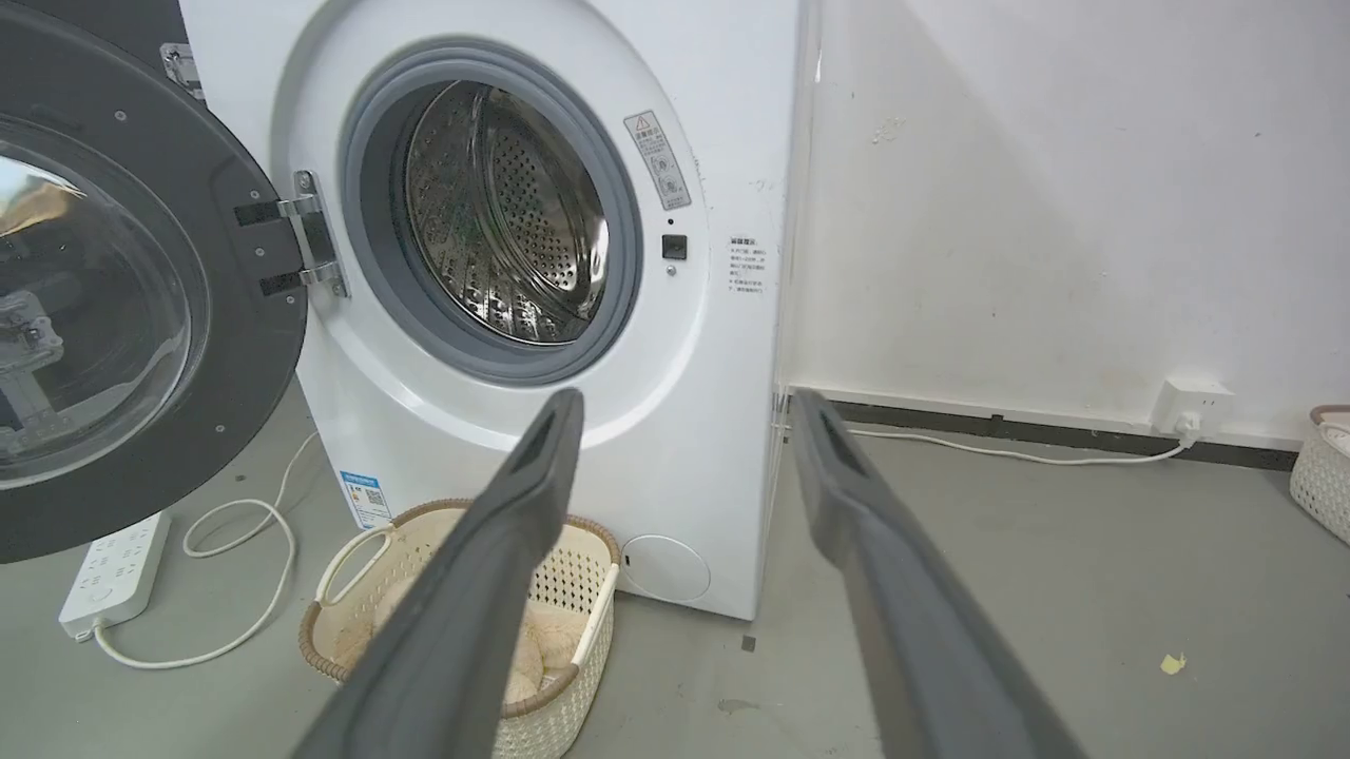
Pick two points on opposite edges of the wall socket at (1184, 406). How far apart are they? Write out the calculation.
Physical span ≈ 12.1 cm
Endpoints: (1156, 404), (1230, 411)
Span in the image = sqrt((1230 - 1156)^2 + (411 - 404)^2) = 74 px
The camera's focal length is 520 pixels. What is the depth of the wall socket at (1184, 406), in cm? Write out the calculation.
Distance from the camera = focal length * physical span / span in the image = 520 * 12.1 / 74 = 85.0 cm
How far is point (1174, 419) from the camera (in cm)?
88.0
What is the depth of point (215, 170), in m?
0.473
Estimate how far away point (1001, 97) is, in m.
0.763
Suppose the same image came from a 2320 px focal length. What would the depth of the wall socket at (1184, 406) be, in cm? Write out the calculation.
Distance from the camera = focal length * physical span / span in the image = 2320 * 12.1 / 74 = 379.4 cm
